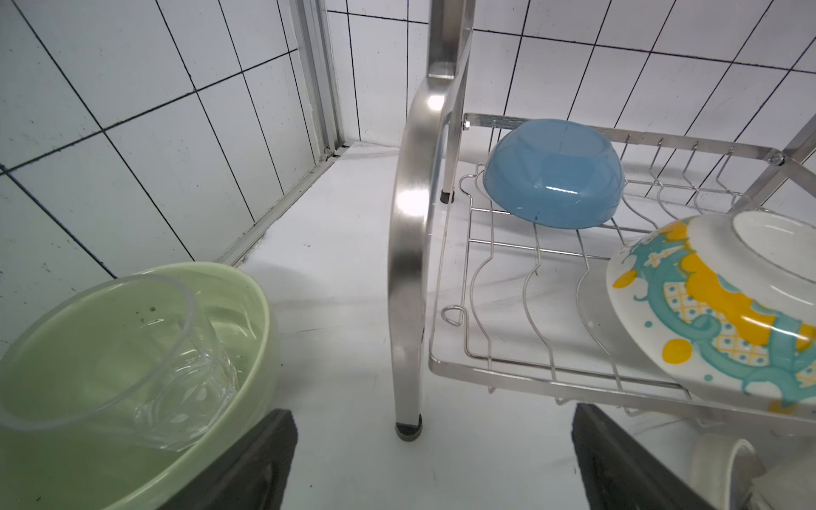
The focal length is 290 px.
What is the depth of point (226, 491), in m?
0.06
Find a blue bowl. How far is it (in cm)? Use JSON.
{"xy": [553, 172], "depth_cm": 19.1}
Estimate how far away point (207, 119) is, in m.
0.28
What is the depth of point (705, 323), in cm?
13.1
